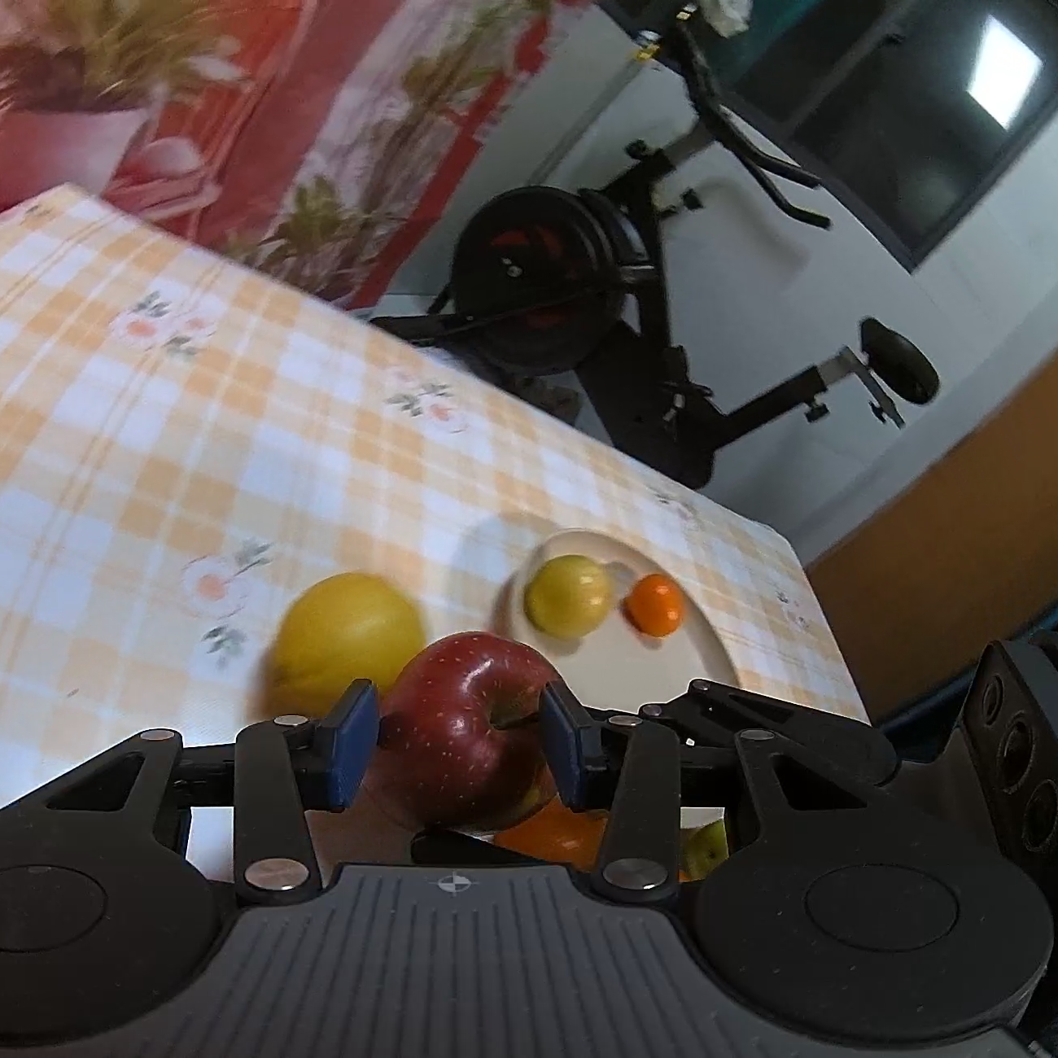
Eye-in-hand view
<question>To push the small orange fruit located at (655, 604) closer to the red apple, which way in the camera image should the gripper shove it, right or left?</question>
<answer>left</answer>
<question>Splitting the image with a vertical line between the red apple and the small orange fruit located at (655, 604), is the small orange fruit located at (655, 604) in the left or right part?</question>
<answer>right</answer>
